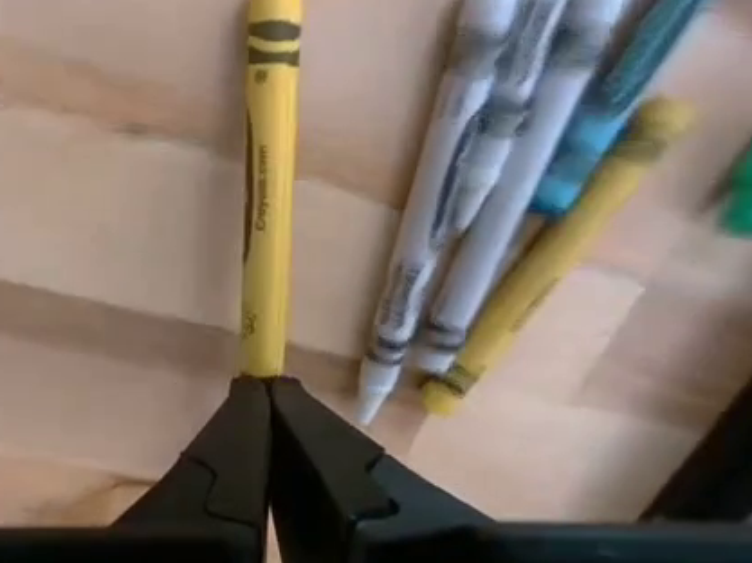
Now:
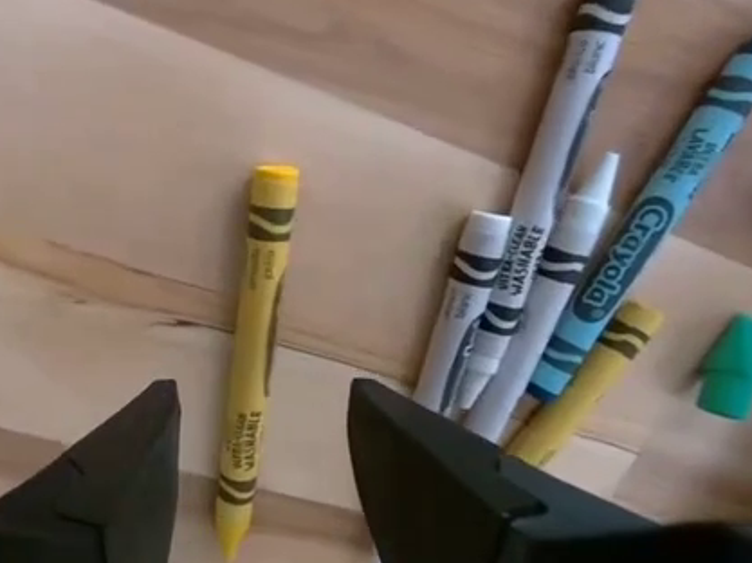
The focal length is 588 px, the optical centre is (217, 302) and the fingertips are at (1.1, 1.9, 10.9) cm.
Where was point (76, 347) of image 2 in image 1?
[15, 163]
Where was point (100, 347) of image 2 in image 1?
[44, 163]
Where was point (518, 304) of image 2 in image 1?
[524, 96]
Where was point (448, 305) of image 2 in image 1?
[442, 101]
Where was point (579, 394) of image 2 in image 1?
[587, 215]
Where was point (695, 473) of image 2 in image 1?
[710, 309]
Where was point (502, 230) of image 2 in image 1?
out of view
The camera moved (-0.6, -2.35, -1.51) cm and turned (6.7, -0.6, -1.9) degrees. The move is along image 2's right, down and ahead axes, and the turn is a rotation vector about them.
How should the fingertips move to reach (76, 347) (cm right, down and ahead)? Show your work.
In image 1: (15, 163)
Lens distortion: small
Corrected for the turn = (15, 163) rotated by (-6.7, 0.6, 1.9) degrees = (29, 228)
Parallax in y = 228 - 347 = -119 px
Pixels from centre = 228 - 302 = -74 px
Depth = (focal length · move down - pixels from centre · move ahead) / parallax = (588 · (-2.35) - (-74) · (-1.51)) / (-119) = (-1381.8 - 111.74) / (-119) = -1493.54 / (-119) = 12.6 cm
Right of the camera = (x - centre x) · depth / focal length = (76 - 217) · 12.6 / 588 = -3.0 cm
Down from the camera = (y - centre y) · depth / focal length = (347 - 302) · 12.6 / 588 = 1.0 cm
From the fingertips = (right, down, depth) - fingertips = (-3.0, 1.0, 12.6) - (1.1, 1.9, 10.9) = (-4.1, -0.9, 1.7) cm
Would closing now pinch that exact spot? no
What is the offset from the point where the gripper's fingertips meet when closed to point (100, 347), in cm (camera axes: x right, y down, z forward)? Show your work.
In image 1: (44, 163)
Lens distortion: small
Corrected for the turn = (44, 163) rotated by (-6.7, 0.6, 1.9) degrees = (58, 229)
Parallax in y = 229 - 347 = -118 px
Pixels from centre = 229 - 302 = -73 px
Depth = (focal length · move down - pixels from centre · move ahead) / parallax = (588 · (-2.35) - (-73) · (-1.51)) / (-118) = (-1381.8 - 110.23) / (-118) = -1492.03 / (-118) = 12.6 cm
Right of the camera = (x - centre x) · depth / focal length = (100 - 217) · 12.6 / 588 = -2.5 cm
Down from the camera = (y - centre y) · depth / focal length = (347 - 302) · 12.6 / 588 = 1.0 cm
From the fingertips = (right, down, depth) - fingertips = (-2.5, 1.0, 12.6) - (1.1, 1.9, 10.9) = (-3.6, -0.9, 1.7) cm
Would closing now pinch that exact spot? no
